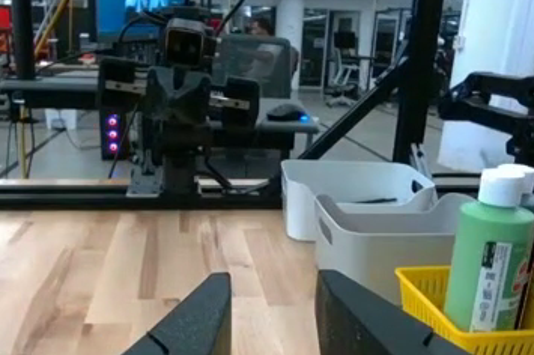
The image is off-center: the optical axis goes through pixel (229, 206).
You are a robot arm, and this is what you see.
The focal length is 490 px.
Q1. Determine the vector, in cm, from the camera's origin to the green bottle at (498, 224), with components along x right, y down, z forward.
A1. (18.5, 1.3, 33.3)

